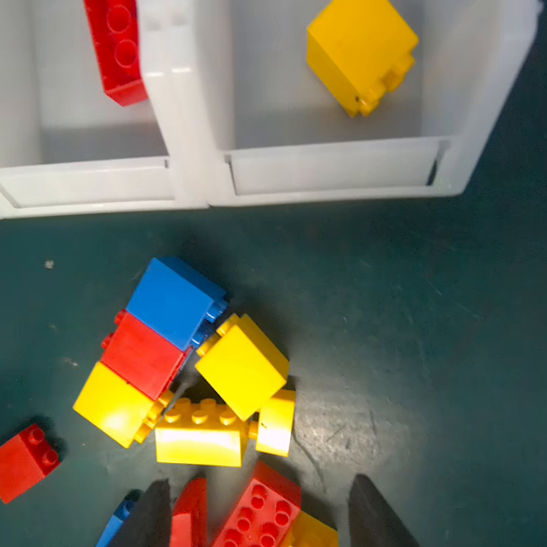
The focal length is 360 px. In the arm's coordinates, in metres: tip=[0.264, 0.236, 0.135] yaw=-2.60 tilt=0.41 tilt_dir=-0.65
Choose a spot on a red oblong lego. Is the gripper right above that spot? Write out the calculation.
Red oblong lego: pixel (255, 533)
Spot straight below the gripper: (275, 384)
Offset right in the image ≈ -0.012 m
Offset up in the image ≈ -0.091 m
Image right, in the arm's axes = (cos(yaw), sin(yaw)) = (cos(-2.60), sin(-2.60)) = (-0.857, -0.516)
Image up, in the arm's axes = (-sin(yaw), cos(yaw)) = (0.516, -0.857)
Move = offset right × image right + offset up × image up = -0.012 × (-0.857, -0.516) + (-0.091) × (0.516, -0.857) = (-0.037, 0.084) m
Goal = tip + move = (0.264, 0.236) + (-0.037, 0.084) = (0.227, 0.320) m
Distance to move = √((-0.037)² + 0.084²) = 0.092 m
Lined up (within 0.02 m)? 0.092 ≥ 0.02, so no
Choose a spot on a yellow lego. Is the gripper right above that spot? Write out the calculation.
Yellow lego: pixel (360, 52)
Spot straight below the gripper: (275, 384)
Offset right in the image ≈ 0.038 m
Offset up in the image ≈ 0.148 m
Image right, in the arm's axes = (cos(yaw), sin(yaw)) = (cos(-2.60), sin(-2.60)) = (-0.857, -0.516)
Image up, in the arm's axes = (-sin(yaw), cos(yaw)) = (0.516, -0.857)
Move = offset right × image right + offset up × image up = 0.038 × (-0.857, -0.516) + 0.148 × (0.516, -0.857) = (0.044, -0.146) m
Goal = tip + move = (0.264, 0.236) + (0.044, -0.146) = (0.308, 0.090) m
Distance to move = √(0.044² + (-0.146)²) = 0.152 m
Lined up (within 0.02 m)? 0.152 ≥ 0.02, so no
